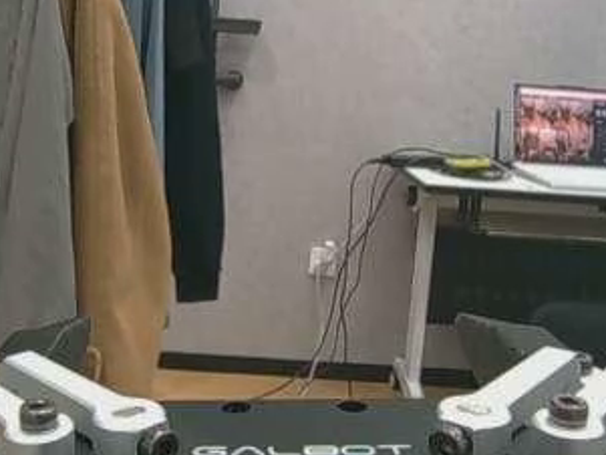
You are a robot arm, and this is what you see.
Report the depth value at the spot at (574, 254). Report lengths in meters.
2.17
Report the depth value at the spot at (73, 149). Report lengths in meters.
0.78
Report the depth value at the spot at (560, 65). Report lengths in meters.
2.29
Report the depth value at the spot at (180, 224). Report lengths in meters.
1.28
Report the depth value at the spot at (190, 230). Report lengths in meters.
1.30
